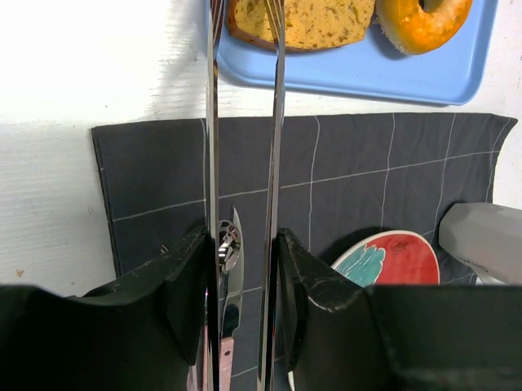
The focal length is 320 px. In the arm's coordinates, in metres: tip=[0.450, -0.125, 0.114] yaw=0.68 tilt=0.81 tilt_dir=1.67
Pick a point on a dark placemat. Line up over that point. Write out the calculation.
Dark placemat: at (361, 175)
Going straight down, the gripper lands at: (183, 196)
Offset right in the image ≈ 0.175 m
Offset up in the image ≈ 0.001 m
Image right, in the arm's axes = (cos(yaw), sin(yaw)) = (cos(0.68), sin(0.68)) = (0.778, 0.629)
Image up, in the arm's axes = (-sin(yaw), cos(yaw)) = (-0.629, 0.778)
Move = offset right * image right + offset up * image up = 0.175 * (0.778, 0.629) + 0.001 * (-0.629, 0.778) = (0.136, 0.111) m
Goal = tip + move = (0.450, -0.125) + (0.136, 0.111) = (0.586, -0.014) m
Length of the move = sqrt(0.136^2 + 0.111^2) = 0.176 m
Lined up before moving (within 0.02 m)? 0.176 >= 0.02, so no
